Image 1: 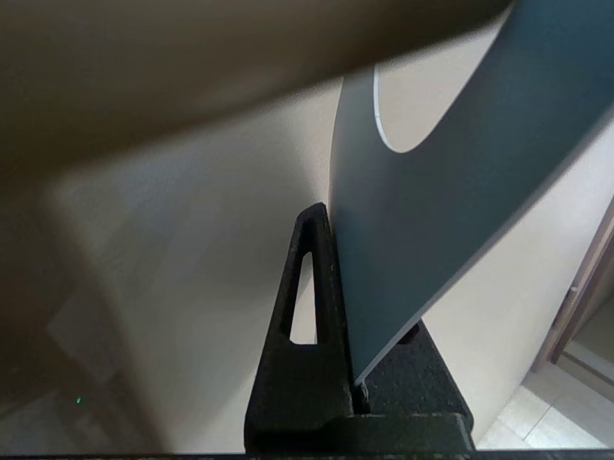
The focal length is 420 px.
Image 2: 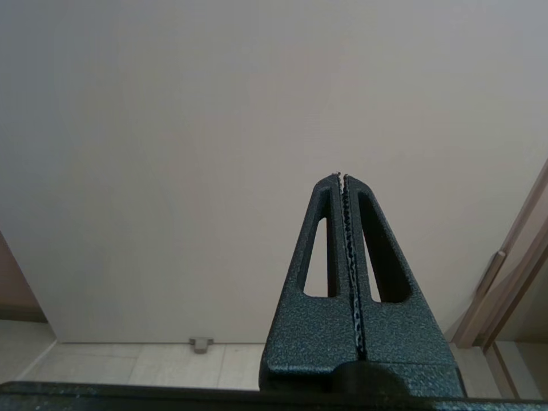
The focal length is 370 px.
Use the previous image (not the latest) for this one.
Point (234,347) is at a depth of 0.217 metres.
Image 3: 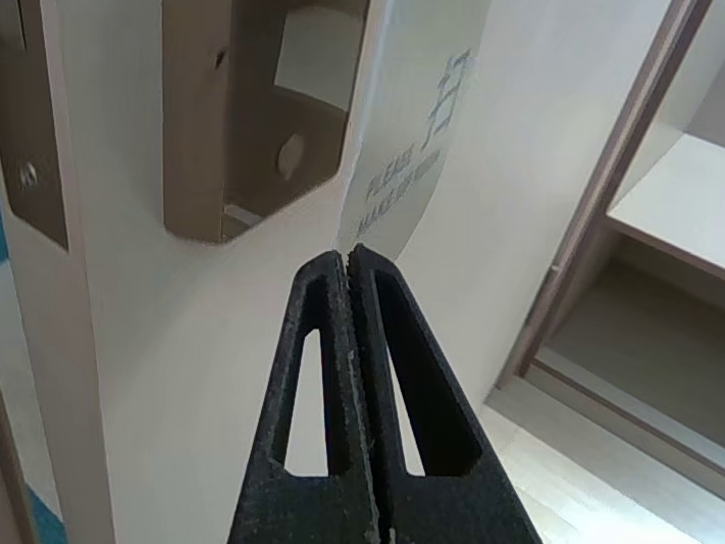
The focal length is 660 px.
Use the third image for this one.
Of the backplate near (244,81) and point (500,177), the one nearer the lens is the backplate near (244,81).
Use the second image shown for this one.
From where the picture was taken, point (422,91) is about 0.505 metres away.
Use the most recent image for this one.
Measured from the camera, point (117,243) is 0.197 metres away.
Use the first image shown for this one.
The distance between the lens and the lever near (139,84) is 0.128 metres.
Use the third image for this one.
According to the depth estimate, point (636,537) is 1.143 metres from the camera.
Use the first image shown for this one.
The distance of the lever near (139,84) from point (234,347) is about 0.140 metres.
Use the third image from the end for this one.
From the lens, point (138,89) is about 0.129 metres away.
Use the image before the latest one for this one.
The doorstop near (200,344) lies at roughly 0.856 metres from the camera.
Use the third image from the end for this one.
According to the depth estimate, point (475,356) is 0.580 metres from the camera.
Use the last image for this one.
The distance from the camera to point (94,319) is 0.204 metres.
